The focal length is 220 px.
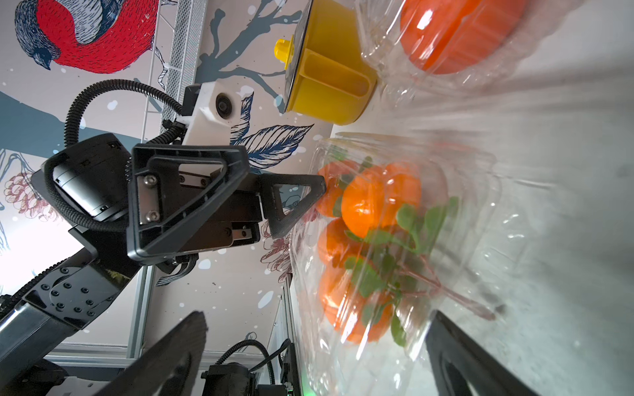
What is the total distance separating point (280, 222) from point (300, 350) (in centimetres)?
31.2

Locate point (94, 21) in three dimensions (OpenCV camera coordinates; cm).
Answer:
(-45.7, -33.6, 45.9)

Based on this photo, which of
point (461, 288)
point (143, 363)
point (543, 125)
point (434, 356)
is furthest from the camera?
point (461, 288)

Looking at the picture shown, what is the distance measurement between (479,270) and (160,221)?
195 mm

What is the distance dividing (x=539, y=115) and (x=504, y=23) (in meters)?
0.057

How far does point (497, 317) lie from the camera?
0.121 meters

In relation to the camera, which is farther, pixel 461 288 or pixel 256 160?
pixel 256 160

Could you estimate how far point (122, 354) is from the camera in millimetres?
617

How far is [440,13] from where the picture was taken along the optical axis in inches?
5.09

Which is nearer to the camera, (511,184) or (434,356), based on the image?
(434,356)

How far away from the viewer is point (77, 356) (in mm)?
591

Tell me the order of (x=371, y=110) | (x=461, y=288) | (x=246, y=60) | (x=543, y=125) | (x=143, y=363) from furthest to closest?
(x=246, y=60) → (x=371, y=110) → (x=461, y=288) → (x=543, y=125) → (x=143, y=363)

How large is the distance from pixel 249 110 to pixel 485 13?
51.0 centimetres

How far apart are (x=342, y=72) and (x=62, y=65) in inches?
23.92

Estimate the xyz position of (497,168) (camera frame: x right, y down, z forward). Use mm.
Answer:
(112, -15, 136)

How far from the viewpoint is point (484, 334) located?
0.412 feet

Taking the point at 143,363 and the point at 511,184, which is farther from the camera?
the point at 511,184

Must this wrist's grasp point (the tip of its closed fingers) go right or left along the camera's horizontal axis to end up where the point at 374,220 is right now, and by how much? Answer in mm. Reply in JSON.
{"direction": "right", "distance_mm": 43}

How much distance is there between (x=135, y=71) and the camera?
19.34 inches

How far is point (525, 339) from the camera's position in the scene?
10.8cm

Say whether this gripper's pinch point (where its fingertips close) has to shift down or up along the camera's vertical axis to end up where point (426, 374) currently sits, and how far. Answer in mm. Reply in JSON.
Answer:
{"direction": "down", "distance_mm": 67}

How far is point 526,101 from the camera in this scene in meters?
0.128

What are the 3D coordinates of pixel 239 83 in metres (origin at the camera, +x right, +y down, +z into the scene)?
(-0.181, -0.250, 0.535)

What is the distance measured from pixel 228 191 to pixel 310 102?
256 millimetres

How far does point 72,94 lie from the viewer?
48.2 cm

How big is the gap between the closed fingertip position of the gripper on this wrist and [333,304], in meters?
0.085

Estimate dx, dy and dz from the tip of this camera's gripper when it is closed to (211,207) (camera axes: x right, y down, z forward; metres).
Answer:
(-0.060, -0.044, 0.032)
